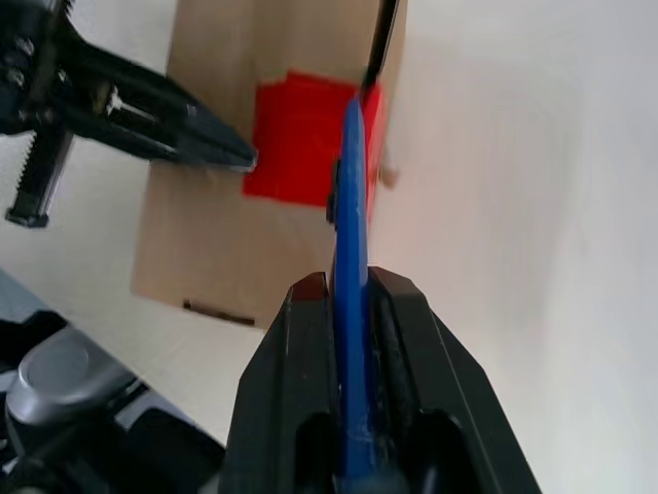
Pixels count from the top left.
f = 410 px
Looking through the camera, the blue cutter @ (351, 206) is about 84 millimetres away.
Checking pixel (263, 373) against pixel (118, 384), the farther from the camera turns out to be pixel (118, 384).
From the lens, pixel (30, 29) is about 126 millimetres away.
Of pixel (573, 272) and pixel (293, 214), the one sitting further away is pixel (573, 272).
